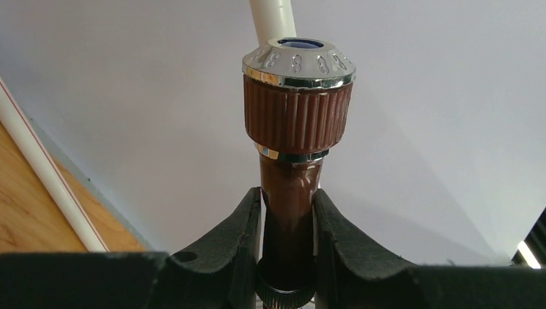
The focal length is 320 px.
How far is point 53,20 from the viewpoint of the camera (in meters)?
0.400

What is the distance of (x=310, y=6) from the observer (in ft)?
1.282

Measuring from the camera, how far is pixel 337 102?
0.099 metres

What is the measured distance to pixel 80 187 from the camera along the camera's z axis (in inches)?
21.42

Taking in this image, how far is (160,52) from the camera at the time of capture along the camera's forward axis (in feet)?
1.410

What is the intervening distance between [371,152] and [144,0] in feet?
1.404

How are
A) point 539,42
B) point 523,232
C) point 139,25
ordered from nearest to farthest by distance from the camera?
point 139,25 → point 539,42 → point 523,232

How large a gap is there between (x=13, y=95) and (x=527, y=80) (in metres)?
0.794

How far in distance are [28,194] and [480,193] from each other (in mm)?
837

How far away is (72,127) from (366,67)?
0.463 m

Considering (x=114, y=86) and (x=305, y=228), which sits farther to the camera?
(x=114, y=86)

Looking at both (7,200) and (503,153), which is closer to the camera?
(7,200)

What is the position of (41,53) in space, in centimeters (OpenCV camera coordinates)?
(-30.3, -13.3, 42.9)

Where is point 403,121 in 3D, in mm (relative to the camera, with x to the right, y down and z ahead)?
(225, -56, 533)

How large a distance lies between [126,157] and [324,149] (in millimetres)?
530

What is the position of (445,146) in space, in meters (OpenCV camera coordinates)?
(0.328, -0.015, 0.579)

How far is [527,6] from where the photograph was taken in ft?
1.369

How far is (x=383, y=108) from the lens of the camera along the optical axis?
512 millimetres

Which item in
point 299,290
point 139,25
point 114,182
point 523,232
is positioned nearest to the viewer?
point 299,290

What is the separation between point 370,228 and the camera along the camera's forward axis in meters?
0.745

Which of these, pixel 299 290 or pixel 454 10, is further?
pixel 454 10

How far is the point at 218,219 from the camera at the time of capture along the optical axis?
0.697m

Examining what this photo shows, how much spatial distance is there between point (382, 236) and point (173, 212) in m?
0.497
